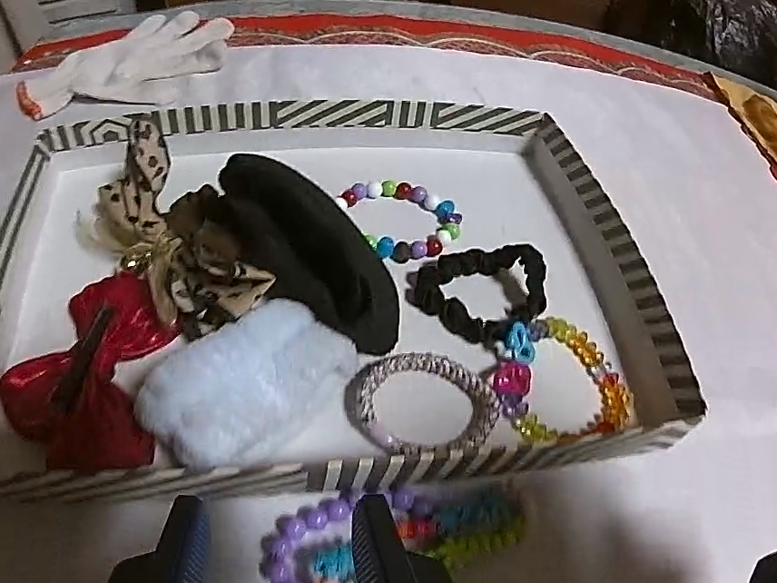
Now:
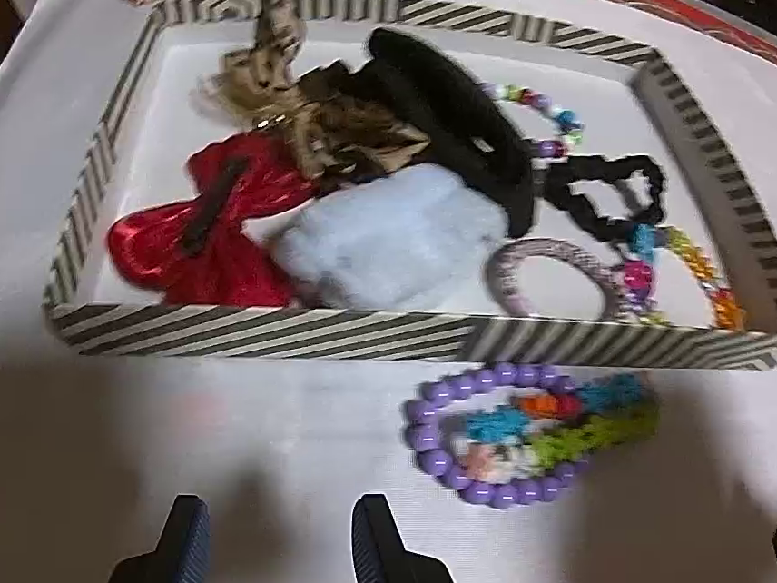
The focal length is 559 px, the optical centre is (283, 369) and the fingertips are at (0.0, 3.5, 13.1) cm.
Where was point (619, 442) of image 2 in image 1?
[477, 558]
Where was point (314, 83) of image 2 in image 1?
[183, 213]
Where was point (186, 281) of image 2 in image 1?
[60, 436]
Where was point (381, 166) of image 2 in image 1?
[229, 311]
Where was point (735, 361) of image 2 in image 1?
[619, 453]
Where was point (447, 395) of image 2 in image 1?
[302, 528]
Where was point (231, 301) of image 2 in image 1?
[93, 461]
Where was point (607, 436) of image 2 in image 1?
[462, 556]
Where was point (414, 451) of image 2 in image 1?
out of view
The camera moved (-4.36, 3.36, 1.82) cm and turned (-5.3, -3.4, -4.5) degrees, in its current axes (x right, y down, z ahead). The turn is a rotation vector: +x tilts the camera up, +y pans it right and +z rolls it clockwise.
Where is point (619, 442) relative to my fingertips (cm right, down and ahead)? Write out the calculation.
In image 1: (477, 558)
Lens distortion: too large to triangulate
Depth: about 18.7 cm
Right of the camera: about 13.0 cm
Down from the camera: about 2.8 cm
Offset = (right, down, depth) - fingertips = (13.0, 2.8, 18.7) - (0.0, 3.5, 13.1) = (13.0, -0.7, 5.6) cm
Between the fingers? no
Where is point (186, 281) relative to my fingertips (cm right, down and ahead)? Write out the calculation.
In image 1: (60, 436)
Lens distortion: too large to triangulate
Depth: about 21.0 cm
Right of the camera = (x - centre x) * depth / focal length = (186 - 283) * 21.0 / 559 = -3.6 cm
Down from the camera = (y - centre y) * depth / focal length = (281 - 369) * 21.0 / 559 = -3.3 cm
Offset = (right, down, depth) - fingertips = (-3.6, -3.3, 21.0) - (0.0, 3.5, 13.1) = (-3.6, -6.8, 7.9) cm
Between the fingers? no
